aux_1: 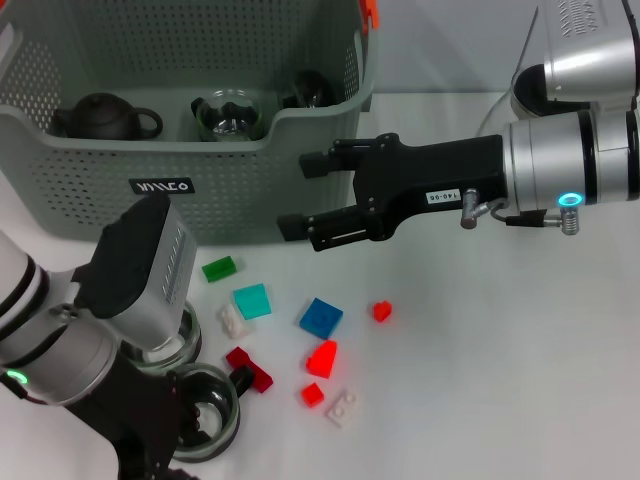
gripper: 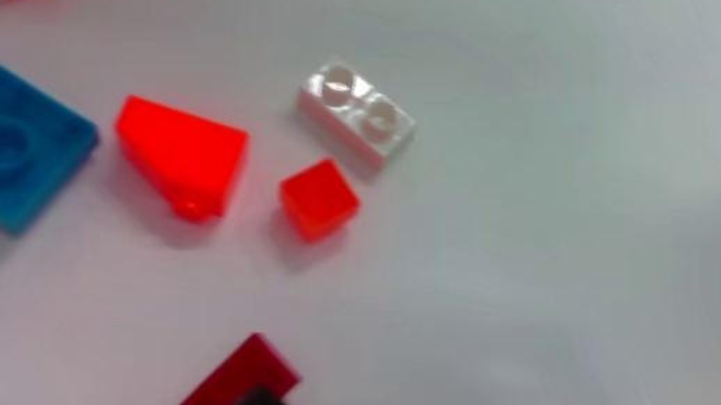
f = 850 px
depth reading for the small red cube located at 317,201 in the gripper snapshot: 21.7 cm
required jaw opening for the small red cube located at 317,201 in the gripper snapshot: 1.8 cm
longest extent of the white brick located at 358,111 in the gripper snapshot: 3.2 cm
